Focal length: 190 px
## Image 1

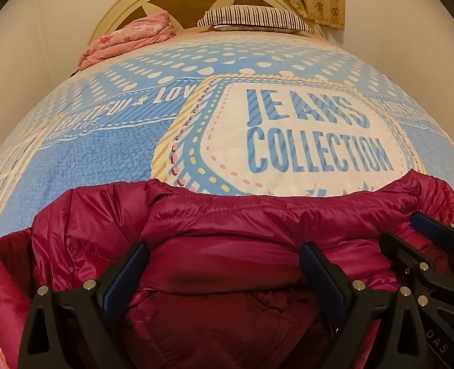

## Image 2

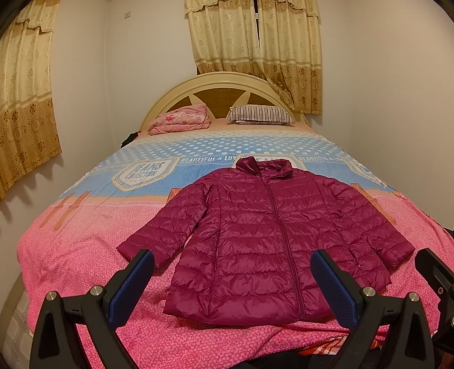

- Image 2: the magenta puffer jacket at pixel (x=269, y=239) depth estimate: 39.6 cm.
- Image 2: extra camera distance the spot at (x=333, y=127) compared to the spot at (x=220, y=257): 161.6 cm.
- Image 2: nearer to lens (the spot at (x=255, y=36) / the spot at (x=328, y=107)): The spot at (x=255, y=36).
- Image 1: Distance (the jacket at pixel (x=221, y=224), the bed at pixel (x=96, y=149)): 18.0 cm.
